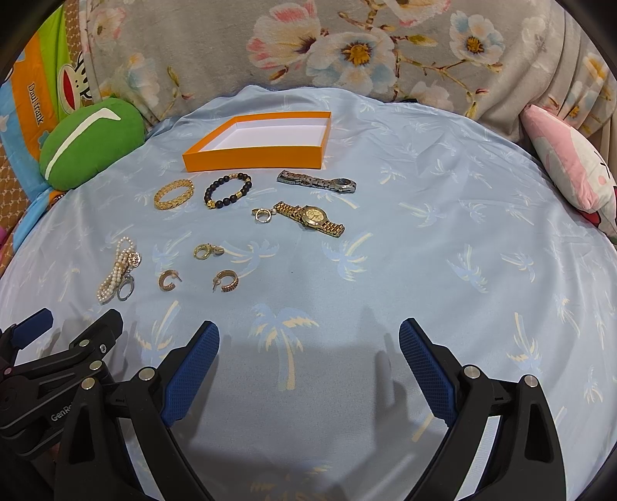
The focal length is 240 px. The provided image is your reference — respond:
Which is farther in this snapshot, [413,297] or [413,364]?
[413,297]

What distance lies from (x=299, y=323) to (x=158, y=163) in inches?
16.04

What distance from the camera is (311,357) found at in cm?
12.9

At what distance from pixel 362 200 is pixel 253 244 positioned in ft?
0.398

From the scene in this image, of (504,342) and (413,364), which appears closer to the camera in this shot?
(413,364)

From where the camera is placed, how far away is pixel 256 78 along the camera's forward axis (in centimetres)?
46.3

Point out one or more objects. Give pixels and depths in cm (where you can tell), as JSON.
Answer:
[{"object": "silver watch", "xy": [316, 182], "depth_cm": 25.9}, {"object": "sheet", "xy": [443, 251], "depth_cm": 18.5}, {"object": "pearl strand", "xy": [115, 273]}, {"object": "empty orange box", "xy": [253, 159], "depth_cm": 29.1}, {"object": "pink pillow", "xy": [570, 162]}, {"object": "gold bangle", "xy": [173, 194]}]

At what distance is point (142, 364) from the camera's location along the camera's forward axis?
0.120 m

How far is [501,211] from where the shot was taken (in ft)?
0.774

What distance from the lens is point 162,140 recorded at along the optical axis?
0.431 meters

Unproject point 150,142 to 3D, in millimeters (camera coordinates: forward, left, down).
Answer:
(415, 372, -273)

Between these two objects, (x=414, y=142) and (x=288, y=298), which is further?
(x=414, y=142)

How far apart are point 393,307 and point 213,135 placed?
40.6 centimetres

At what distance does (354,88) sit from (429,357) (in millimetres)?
615

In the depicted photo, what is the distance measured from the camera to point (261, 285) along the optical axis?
166mm

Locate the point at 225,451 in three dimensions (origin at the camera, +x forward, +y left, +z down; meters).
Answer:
(0.089, 0.044, 0.101)

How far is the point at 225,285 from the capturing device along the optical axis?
16.5cm

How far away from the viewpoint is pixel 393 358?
12.6 cm
